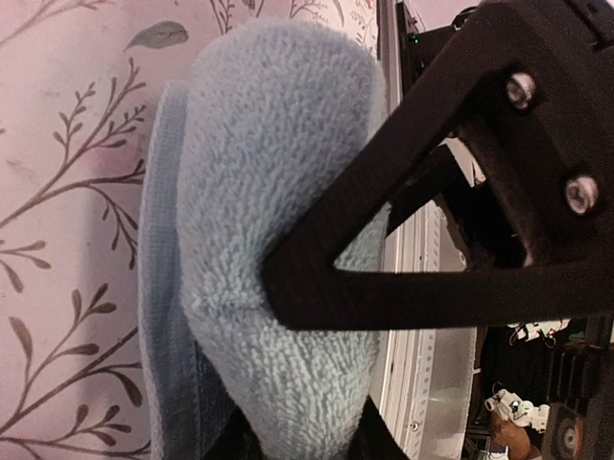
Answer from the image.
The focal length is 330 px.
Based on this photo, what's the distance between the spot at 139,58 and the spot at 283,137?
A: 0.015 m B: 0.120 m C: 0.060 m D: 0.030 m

C

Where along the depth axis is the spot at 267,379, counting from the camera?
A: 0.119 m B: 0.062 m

B

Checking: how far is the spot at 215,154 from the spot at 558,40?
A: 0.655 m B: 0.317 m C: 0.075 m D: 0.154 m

C

